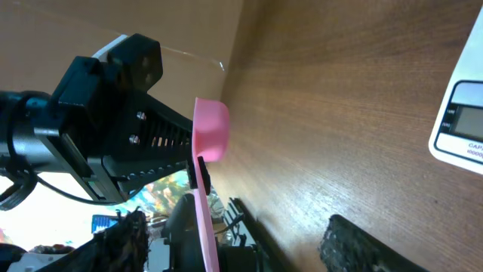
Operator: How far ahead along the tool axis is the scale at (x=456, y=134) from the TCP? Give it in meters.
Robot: The scale at (x=456, y=134): 0.098 m.
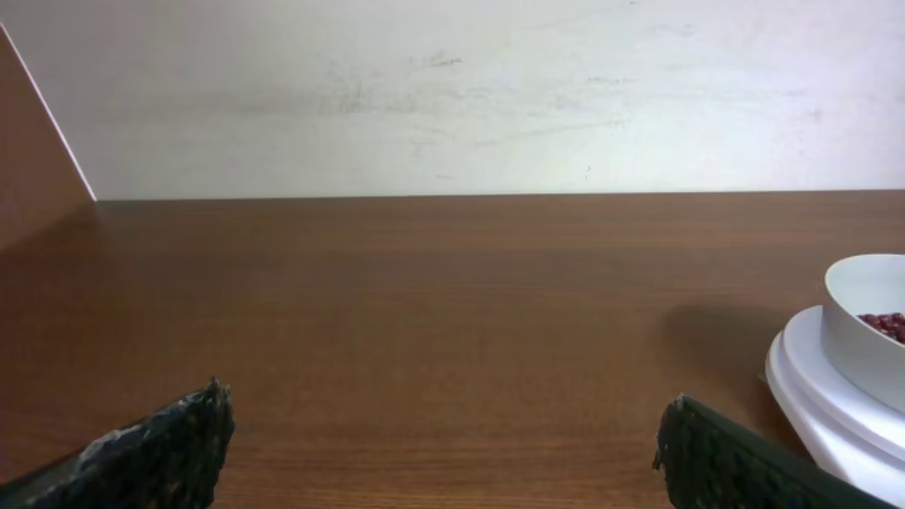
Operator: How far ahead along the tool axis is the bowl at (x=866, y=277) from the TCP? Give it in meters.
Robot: The bowl at (x=866, y=277): 0.191 m.
